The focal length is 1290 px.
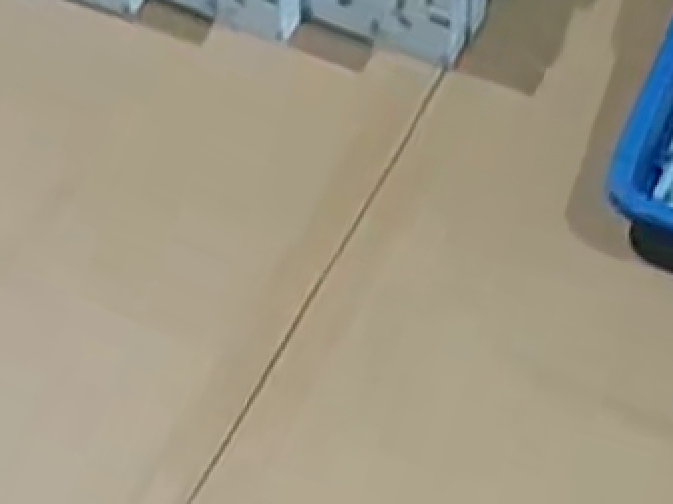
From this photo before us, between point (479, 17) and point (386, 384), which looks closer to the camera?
point (386, 384)

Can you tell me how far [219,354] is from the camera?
22.66 inches

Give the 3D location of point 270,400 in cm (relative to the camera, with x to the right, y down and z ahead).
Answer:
(-2.9, 6.5, 56.4)

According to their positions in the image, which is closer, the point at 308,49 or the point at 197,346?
the point at 197,346

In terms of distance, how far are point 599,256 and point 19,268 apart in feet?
0.906

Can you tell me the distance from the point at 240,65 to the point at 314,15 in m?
0.046

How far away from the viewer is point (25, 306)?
60.6cm

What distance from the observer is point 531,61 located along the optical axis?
0.645 meters

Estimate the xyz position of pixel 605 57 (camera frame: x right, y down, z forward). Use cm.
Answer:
(13.5, -9.8, 64.4)

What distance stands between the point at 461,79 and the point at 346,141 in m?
0.066

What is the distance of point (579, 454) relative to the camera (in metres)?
0.621

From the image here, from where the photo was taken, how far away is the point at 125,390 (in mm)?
574

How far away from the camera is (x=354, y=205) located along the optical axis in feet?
2.011

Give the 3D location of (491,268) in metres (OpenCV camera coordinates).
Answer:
(0.073, 0.008, 0.608)

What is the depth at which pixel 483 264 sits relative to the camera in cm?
60.7

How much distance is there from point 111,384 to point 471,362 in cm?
16.9

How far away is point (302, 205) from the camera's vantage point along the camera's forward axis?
0.617m

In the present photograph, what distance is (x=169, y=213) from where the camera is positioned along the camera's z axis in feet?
2.056

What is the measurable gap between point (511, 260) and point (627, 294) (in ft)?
0.191

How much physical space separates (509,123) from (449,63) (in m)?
0.047
